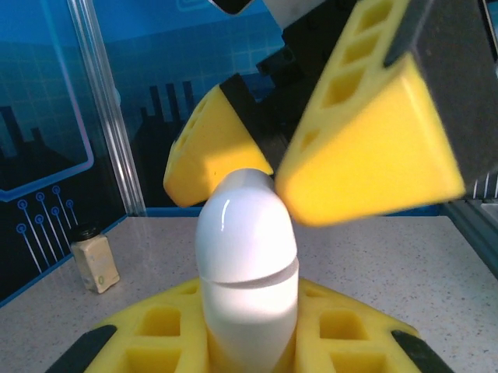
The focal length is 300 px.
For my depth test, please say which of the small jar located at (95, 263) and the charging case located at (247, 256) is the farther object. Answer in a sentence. Between the charging case located at (247, 256) and the small jar located at (95, 263), the one that lies farther from the camera is the small jar.
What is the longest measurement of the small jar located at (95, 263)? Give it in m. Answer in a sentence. Taking its longest dimension, the small jar located at (95, 263) measures about 0.108 metres.
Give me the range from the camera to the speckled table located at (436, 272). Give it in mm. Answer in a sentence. From the viewpoint of this photo, the speckled table located at (436, 272) is 413 millimetres away.
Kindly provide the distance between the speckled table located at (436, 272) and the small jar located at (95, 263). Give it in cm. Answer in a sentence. The distance separating the speckled table located at (436, 272) and the small jar located at (95, 263) is roughly 49.0 centimetres.
